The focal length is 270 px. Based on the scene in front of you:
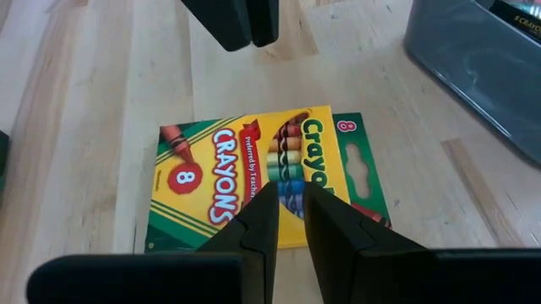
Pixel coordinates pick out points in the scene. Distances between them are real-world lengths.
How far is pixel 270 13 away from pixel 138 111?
11.4 cm

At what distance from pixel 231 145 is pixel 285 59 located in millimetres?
79

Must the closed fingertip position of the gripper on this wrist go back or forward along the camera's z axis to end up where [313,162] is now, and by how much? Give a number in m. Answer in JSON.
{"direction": "forward", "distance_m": 0.025}

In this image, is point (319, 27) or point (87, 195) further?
point (319, 27)

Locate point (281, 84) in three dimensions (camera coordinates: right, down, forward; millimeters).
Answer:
(8, -42, 176)

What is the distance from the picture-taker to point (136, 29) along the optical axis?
220 millimetres

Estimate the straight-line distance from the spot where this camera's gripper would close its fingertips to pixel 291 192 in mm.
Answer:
19

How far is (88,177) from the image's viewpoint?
0.526 feet

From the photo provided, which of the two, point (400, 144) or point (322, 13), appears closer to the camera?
point (400, 144)

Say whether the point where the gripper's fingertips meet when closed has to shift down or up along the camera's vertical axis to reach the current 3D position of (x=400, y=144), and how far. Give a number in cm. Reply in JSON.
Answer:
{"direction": "up", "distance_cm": 2.2}

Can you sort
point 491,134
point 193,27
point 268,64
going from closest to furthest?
point 491,134 → point 268,64 → point 193,27

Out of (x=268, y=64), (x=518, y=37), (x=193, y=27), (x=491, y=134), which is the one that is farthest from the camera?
(x=193, y=27)

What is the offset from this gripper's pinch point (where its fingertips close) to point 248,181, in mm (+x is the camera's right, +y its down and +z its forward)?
(-20, -4, 24)

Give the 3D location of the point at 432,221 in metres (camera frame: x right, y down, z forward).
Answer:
(0.076, 0.033, 0.128)

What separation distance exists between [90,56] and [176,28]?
0.227 feet

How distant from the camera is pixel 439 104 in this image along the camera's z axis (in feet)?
0.516

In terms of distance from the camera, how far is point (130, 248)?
13.7cm

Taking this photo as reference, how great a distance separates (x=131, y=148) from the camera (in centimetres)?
16.6

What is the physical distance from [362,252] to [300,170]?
0.073m

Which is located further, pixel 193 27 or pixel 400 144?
pixel 193 27

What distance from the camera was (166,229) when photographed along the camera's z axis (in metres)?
0.126

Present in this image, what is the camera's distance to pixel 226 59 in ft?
0.630

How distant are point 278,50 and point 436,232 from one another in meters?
0.144

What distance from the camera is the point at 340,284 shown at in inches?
2.92

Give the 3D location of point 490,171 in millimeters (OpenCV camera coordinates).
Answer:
(110, 11, 136)

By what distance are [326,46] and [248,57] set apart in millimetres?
53

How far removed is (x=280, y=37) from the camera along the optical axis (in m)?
0.197
